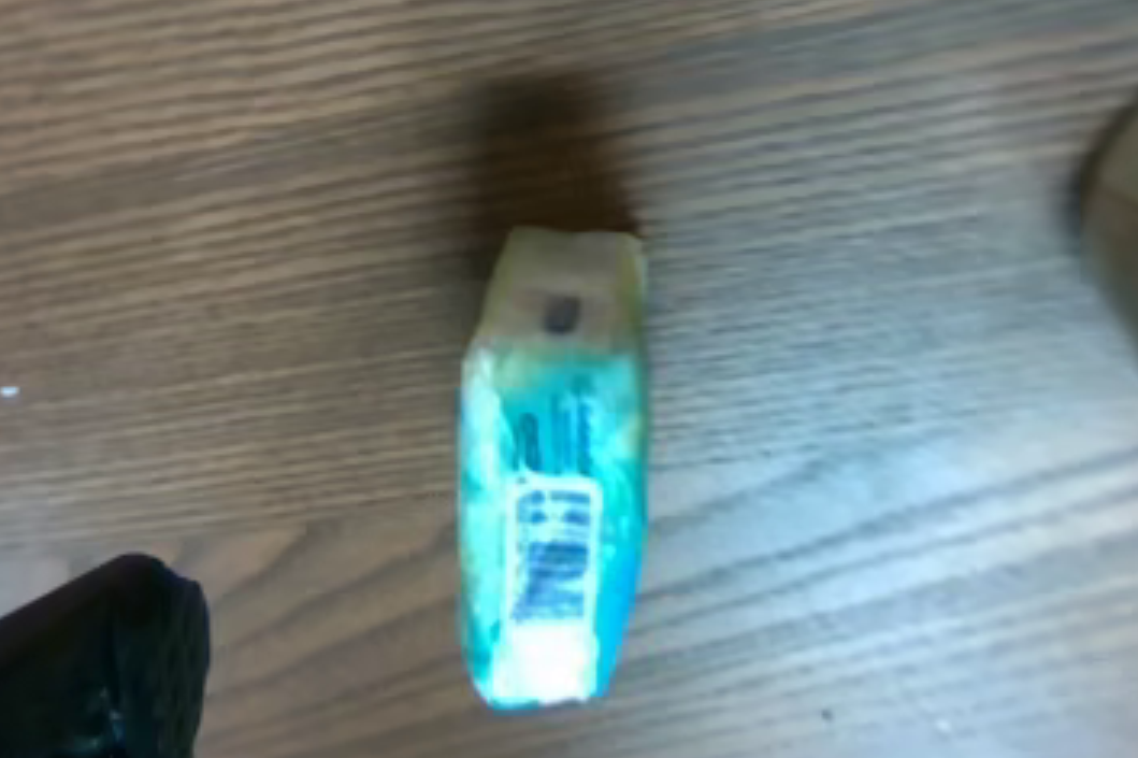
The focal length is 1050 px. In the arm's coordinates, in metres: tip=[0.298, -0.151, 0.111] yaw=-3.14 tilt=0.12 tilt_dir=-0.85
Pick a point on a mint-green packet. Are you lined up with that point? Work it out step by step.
Mint-green packet: pixel (556, 356)
Spot straight below the gripper: (717, 204)
Offset right in the image ≈ -0.023 m
Offset up in the image ≈ -0.010 m
Image right, in the arm's axes = (cos(yaw), sin(yaw)) = (cos(-3.14), sin(-3.14)) = (-1.000, -0.002)
Image up, in the arm's axes = (-sin(yaw), cos(yaw)) = (0.002, -1.000)
Move = offset right × image right + offset up × image up = -0.023 × (-1.000, -0.002) + (-0.010) × (0.002, -1.000) = (0.023, 0.010) m
Target = tip + move = (0.298, -0.151) + (0.023, 0.010) = (0.321, -0.141) m
Distance to move = √(0.023² + 0.010²) = 0.025 m
Lined up (within 0.02 m)? 0.025 ≥ 0.02, so no
